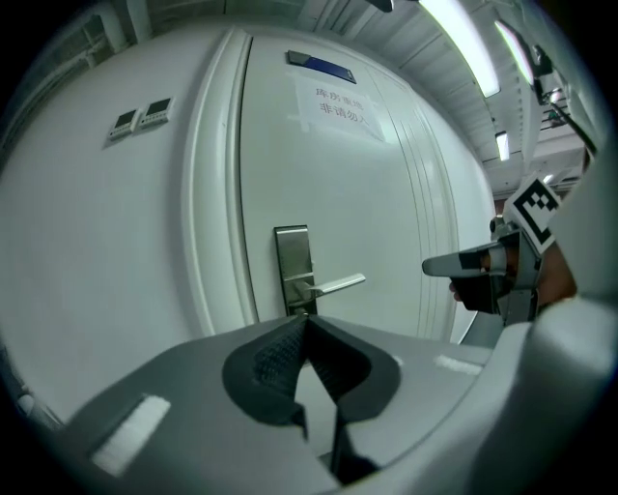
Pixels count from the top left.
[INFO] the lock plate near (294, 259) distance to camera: 28.7 cm
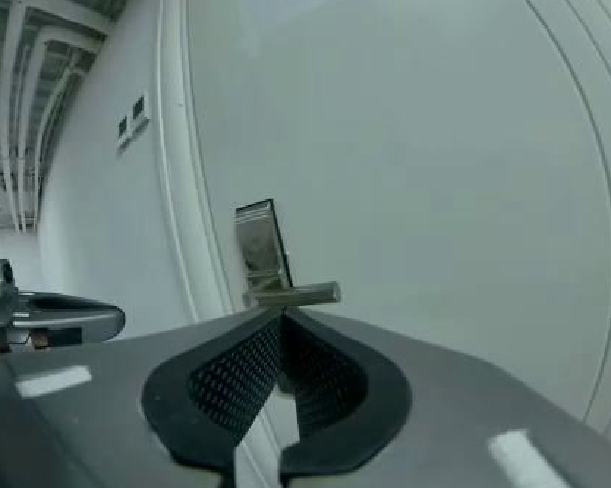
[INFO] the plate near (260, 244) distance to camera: 31.5 cm
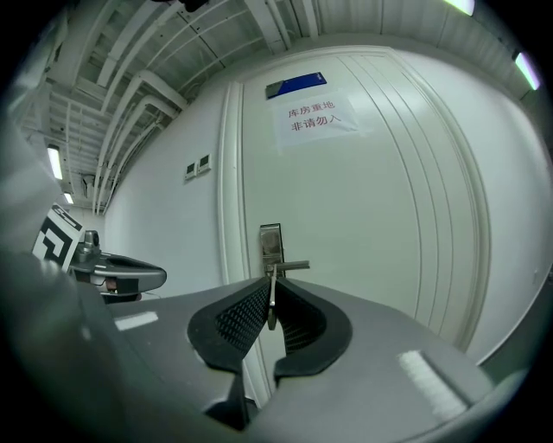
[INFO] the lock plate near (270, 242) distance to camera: 40.8 cm
